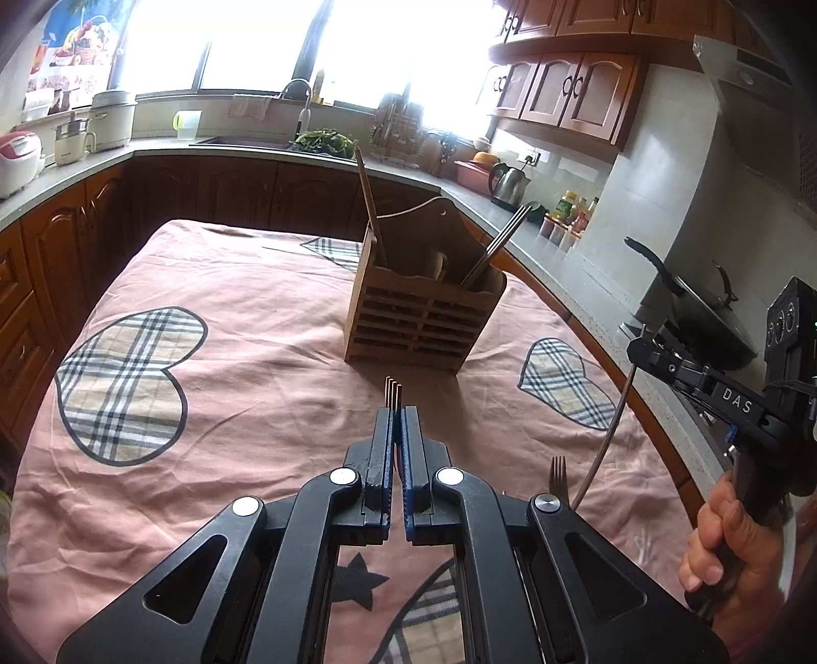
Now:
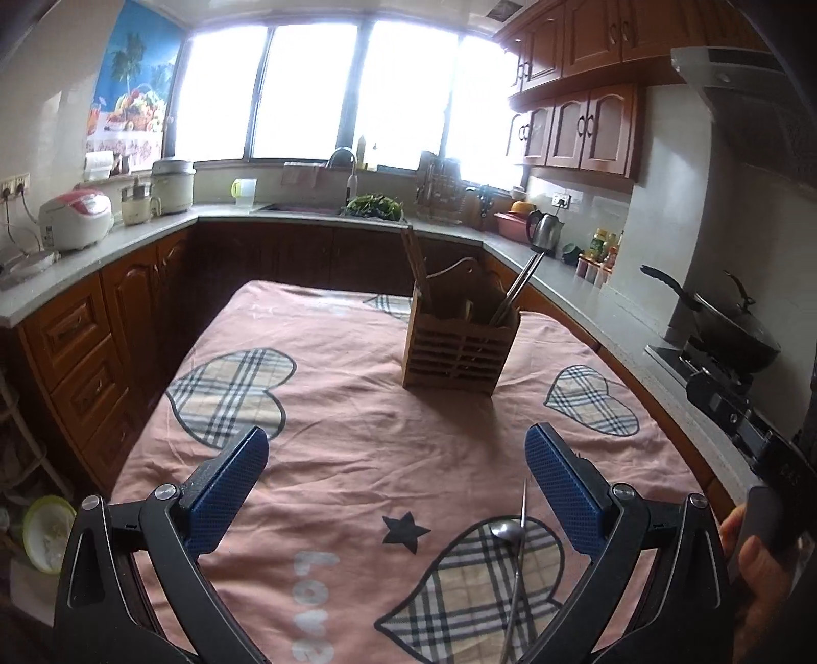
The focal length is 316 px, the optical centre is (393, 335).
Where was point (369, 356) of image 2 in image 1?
[302, 317]
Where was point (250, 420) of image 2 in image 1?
[143, 417]
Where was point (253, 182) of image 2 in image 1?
[198, 114]
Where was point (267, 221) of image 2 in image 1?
[206, 154]
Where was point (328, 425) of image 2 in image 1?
[242, 422]
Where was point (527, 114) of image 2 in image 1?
[507, 66]
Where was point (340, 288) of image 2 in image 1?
[277, 229]
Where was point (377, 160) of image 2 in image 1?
[335, 95]
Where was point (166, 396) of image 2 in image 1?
[55, 381]
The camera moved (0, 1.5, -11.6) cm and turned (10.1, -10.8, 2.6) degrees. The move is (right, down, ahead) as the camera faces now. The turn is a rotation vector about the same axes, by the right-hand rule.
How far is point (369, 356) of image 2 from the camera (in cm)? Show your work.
In image 1: (302, 317)
Lens distortion: small
Without the rotation = (302, 317) rotated by (-10.1, 10.8, -2.6) degrees = (364, 375)
Parallax in y = 375 - 356 = 19 px
Pixels from centre = 375 - 335 = 40 px
Depth = (focal length × move down - pixels from centre × move ahead) / parallax = (316 × 1.5 - 40 × (-11.6)) / 19 = (474 - (-464)) / 19 = 938 / 19 = 49.4 cm
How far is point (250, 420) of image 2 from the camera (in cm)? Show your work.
In image 1: (143, 417)
Lens distortion: too large to triangulate
Depth by eye ≈ 33.2 cm
